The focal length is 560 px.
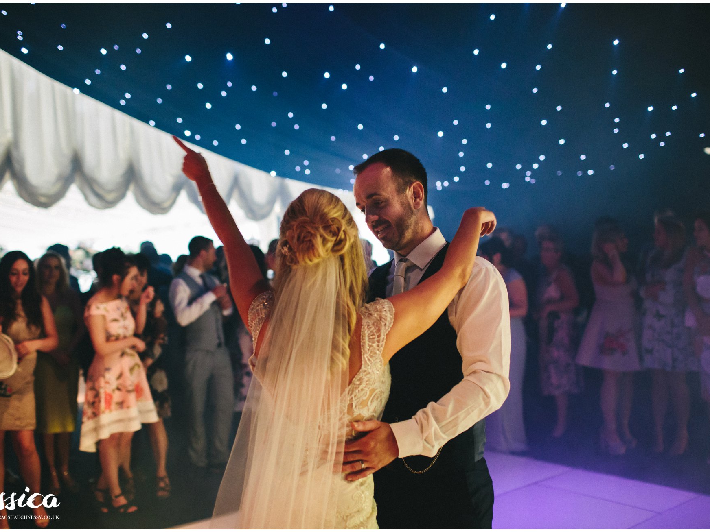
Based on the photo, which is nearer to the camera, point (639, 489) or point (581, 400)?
point (639, 489)

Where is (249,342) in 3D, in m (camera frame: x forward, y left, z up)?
(4.20, 0.80, -0.58)

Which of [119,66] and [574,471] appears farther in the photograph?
[574,471]

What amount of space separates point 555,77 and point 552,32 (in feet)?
1.38

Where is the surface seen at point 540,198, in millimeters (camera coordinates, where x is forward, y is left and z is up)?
(5038, -1666, 608)

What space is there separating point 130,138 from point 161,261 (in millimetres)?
922

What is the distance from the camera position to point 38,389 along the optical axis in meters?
3.28

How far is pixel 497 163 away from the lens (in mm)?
5139

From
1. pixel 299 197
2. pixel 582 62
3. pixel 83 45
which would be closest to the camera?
pixel 299 197

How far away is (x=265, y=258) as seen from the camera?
4.28 metres

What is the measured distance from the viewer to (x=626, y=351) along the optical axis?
13.8 feet

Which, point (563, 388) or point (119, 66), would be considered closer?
point (119, 66)

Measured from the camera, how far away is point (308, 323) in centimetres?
132

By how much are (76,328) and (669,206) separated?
13.9ft

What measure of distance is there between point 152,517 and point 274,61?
3028 millimetres

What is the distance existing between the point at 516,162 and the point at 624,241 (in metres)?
1.20

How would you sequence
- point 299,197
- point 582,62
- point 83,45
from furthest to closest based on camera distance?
1. point 582,62
2. point 83,45
3. point 299,197

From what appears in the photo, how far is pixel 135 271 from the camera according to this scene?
3491 millimetres

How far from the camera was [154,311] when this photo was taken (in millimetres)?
3714

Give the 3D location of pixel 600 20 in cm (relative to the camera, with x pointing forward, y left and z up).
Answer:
(374, -163, 164)

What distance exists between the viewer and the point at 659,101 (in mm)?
4046

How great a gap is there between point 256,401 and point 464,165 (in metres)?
4.28

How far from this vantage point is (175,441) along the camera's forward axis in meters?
4.12
